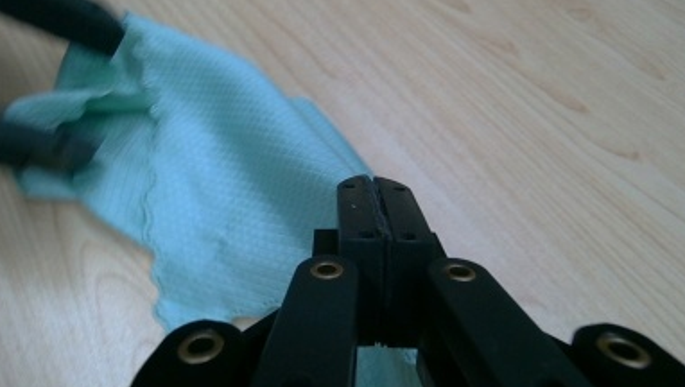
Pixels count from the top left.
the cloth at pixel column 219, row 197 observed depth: 15 centimetres
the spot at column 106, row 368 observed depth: 13 centimetres
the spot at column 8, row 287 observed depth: 14 centimetres
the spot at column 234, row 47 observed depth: 19 centimetres
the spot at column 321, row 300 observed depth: 6 centimetres
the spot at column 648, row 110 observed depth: 21 centimetres
